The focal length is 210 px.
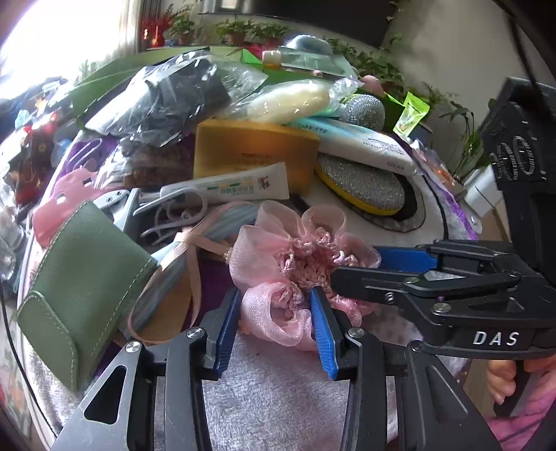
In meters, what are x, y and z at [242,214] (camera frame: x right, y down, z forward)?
(-0.023, -0.015, 0.140)

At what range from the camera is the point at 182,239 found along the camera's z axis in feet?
0.369

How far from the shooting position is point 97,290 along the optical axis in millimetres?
79

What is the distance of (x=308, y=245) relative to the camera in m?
0.119

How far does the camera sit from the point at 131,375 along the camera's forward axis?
48 mm

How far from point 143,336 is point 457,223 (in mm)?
377

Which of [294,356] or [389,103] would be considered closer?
[294,356]

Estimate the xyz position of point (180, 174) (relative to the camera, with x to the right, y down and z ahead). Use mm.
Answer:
(-77, -50, 153)

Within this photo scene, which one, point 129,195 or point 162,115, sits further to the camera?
point 129,195

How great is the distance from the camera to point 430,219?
0.218 metres

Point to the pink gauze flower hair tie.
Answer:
(295, 263)

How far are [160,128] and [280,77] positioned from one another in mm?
205

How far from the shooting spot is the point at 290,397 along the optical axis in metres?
0.094

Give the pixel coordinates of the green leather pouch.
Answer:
(80,277)

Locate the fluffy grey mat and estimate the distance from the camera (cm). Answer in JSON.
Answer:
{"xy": [278, 388], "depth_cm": 9.6}

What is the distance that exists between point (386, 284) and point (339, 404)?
7.8 centimetres

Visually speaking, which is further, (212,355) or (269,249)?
(269,249)

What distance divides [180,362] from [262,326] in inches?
1.82

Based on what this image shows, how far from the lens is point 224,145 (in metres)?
0.141

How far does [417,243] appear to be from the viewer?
0.614ft
